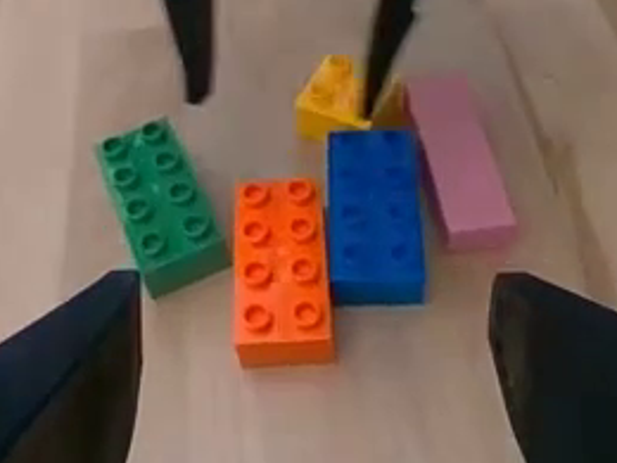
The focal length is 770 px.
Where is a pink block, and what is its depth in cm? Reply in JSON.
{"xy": [459, 160], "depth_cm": 28.5}
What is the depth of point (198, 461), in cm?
24.5
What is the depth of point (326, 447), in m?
0.24
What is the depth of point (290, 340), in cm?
24.6
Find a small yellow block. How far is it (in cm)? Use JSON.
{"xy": [328, 96], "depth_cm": 30.1}
